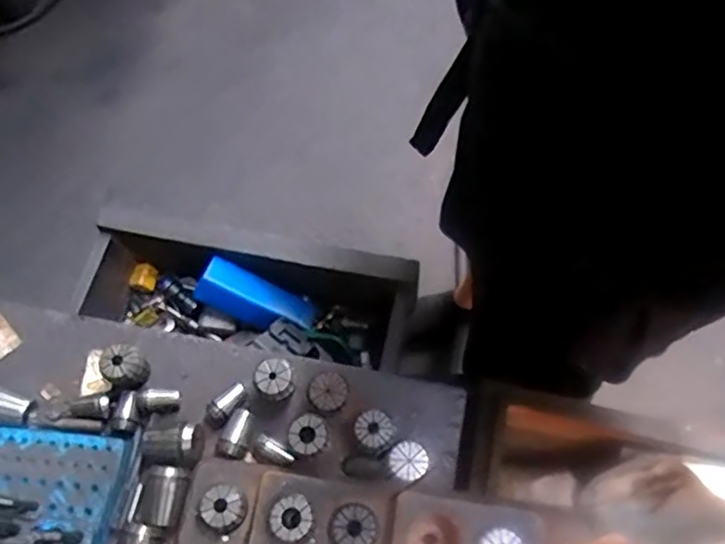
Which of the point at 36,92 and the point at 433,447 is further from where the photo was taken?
the point at 36,92

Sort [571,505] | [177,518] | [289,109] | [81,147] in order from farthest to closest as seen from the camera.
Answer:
[289,109] > [81,147] > [571,505] > [177,518]

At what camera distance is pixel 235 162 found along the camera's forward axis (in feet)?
5.30

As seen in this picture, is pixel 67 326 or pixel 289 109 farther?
pixel 289 109

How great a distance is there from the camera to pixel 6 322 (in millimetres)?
534

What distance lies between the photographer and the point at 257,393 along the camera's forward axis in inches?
19.63

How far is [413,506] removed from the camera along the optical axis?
41.2cm

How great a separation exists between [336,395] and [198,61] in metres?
1.37

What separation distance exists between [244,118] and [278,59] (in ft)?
0.68

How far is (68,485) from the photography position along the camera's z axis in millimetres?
462

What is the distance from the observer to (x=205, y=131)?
1584mm

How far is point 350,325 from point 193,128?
107.6cm

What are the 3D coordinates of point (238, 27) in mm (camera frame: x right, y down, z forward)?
(-331, -651, 1687)

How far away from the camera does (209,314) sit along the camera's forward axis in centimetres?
65.6

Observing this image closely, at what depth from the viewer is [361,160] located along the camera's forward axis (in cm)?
171.8

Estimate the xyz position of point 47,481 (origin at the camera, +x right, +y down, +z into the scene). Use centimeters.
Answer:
(-22.8, 15.2, 46.1)

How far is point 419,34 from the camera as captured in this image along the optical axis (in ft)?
5.87

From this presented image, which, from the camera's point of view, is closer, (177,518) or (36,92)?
(177,518)

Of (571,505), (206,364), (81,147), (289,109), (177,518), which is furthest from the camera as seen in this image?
(289,109)

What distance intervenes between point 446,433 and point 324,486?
0.359 ft

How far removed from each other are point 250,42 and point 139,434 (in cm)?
141.6

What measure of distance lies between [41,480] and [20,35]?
1.43 metres

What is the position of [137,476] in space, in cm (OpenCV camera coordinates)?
(-17.0, 15.4, 47.8)
